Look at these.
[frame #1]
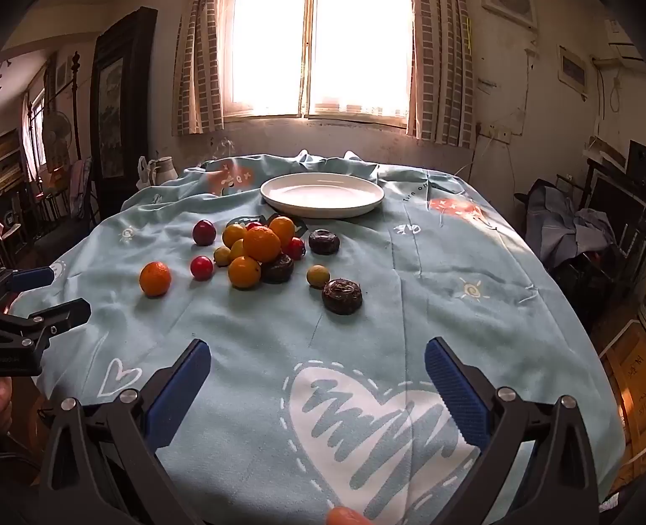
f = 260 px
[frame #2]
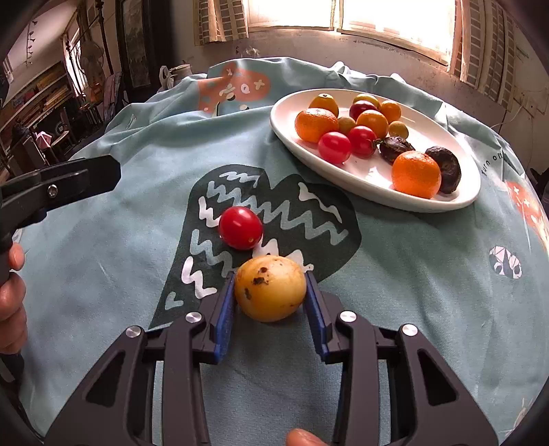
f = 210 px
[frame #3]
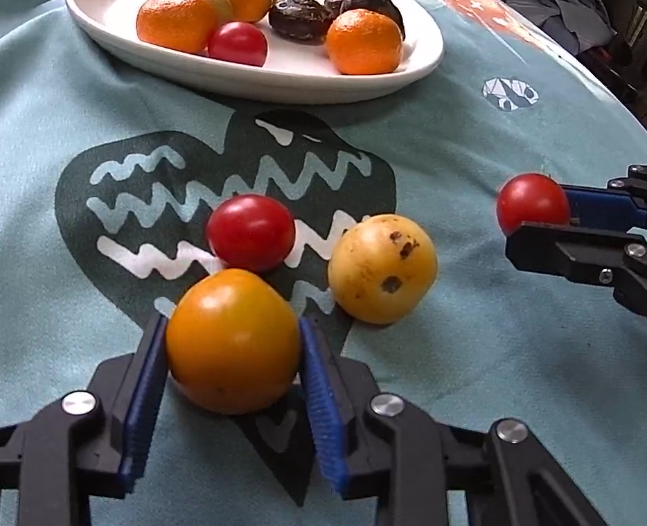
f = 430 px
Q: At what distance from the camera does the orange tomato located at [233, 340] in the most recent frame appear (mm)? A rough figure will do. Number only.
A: 103
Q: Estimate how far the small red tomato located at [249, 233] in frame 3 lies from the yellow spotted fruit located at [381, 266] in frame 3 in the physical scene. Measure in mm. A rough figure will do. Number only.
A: 45
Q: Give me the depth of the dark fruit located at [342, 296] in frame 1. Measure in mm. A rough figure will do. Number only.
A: 266
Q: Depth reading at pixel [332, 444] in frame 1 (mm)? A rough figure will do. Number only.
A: 139
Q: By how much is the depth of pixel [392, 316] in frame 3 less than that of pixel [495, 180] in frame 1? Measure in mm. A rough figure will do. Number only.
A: 975
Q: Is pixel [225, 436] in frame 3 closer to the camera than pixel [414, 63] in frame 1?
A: Yes.
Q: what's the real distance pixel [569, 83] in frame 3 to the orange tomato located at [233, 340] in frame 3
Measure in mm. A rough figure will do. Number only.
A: 405
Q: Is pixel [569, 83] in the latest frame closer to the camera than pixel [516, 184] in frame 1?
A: Yes.
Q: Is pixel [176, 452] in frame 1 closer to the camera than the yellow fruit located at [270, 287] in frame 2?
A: No.
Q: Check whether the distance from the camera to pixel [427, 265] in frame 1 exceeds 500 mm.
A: No.
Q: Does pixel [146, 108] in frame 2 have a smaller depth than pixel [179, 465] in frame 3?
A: No.
